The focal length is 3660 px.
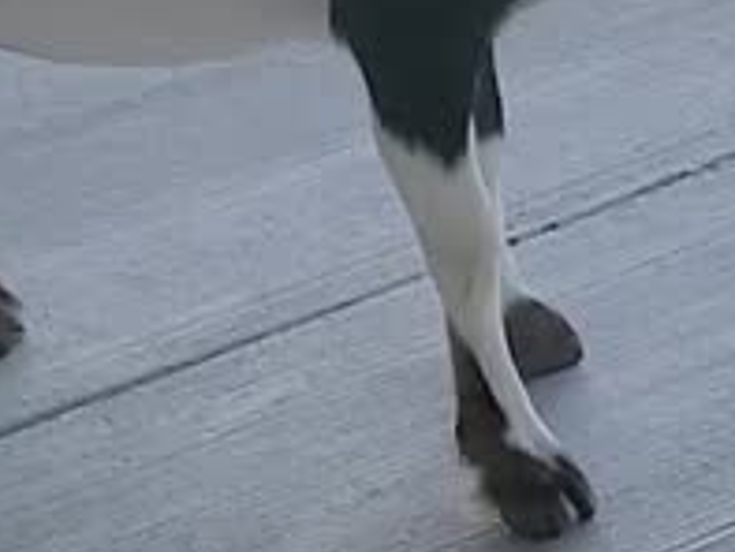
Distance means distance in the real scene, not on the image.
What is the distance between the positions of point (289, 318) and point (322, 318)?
0.13 feet

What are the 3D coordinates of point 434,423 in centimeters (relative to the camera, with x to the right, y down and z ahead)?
(7, 16, 405)

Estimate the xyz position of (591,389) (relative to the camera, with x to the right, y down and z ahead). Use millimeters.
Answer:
(248, 127, 4063)

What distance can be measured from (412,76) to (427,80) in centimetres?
2

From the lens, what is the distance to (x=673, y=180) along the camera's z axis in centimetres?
441

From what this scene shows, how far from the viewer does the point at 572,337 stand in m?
4.10

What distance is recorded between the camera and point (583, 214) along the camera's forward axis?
4.37 meters

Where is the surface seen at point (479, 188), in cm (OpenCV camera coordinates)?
(11, -9, 371)

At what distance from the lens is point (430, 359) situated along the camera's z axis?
13.7 ft

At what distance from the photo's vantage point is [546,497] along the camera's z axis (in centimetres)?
381

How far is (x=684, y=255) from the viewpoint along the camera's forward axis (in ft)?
14.0

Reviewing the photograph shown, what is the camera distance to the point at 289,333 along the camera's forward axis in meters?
4.23

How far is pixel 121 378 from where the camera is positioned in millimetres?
4183

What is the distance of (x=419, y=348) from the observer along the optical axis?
4.19 meters
